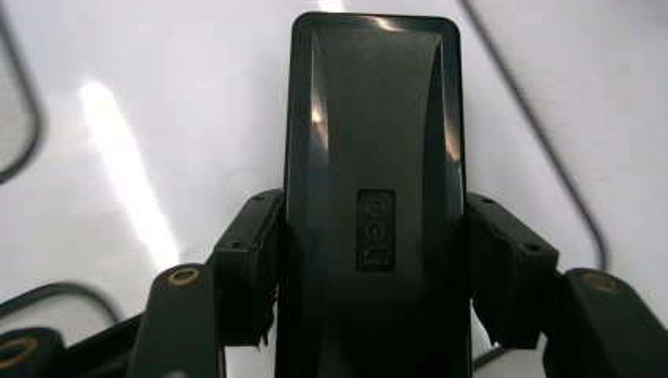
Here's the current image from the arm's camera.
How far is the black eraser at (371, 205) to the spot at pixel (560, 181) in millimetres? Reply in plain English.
Looks like 90 millimetres.

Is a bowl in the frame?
Nope.

